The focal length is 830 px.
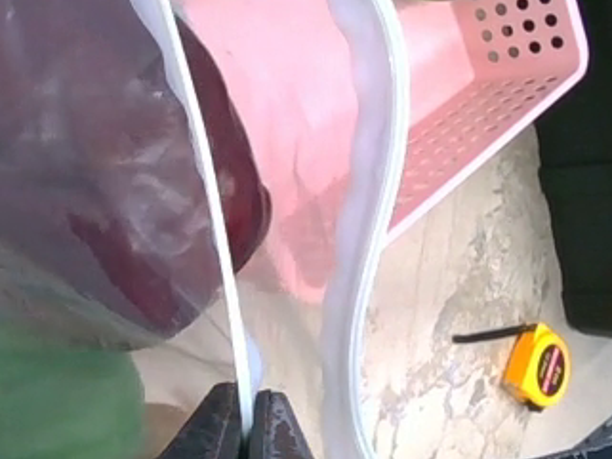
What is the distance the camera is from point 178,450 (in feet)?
0.347

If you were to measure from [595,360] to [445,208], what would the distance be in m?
0.247

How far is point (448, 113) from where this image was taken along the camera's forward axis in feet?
1.773

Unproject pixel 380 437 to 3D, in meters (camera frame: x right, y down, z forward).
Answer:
(0.047, 0.134, 0.525)

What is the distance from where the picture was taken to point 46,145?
0.457 ft

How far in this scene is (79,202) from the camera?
0.458 ft

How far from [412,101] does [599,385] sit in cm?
34.2

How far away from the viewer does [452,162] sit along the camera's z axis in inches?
18.71

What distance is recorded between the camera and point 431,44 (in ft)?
1.771

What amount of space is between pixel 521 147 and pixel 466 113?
12.5 cm

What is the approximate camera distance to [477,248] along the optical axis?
596mm

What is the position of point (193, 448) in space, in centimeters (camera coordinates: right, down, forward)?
(-1.5, 2.9, 10.7)

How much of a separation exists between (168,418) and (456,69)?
44.3 centimetres

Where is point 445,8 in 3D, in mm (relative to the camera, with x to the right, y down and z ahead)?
(90, -142, 540)

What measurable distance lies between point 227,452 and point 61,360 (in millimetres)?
59

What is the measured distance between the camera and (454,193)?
1.895 ft

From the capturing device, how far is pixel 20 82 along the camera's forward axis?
0.140 meters
